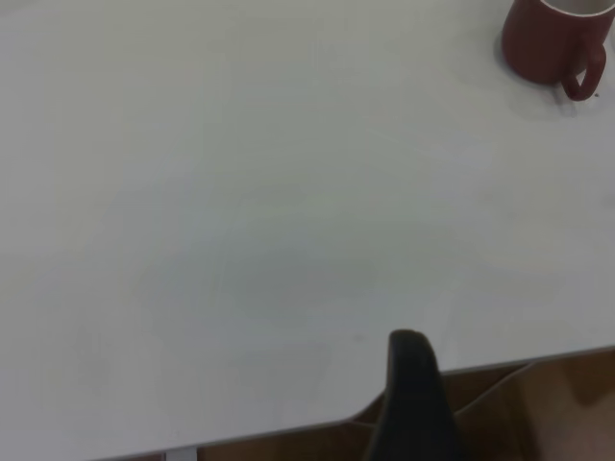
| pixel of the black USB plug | Not in this picture. |
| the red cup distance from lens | 543 millimeters. |
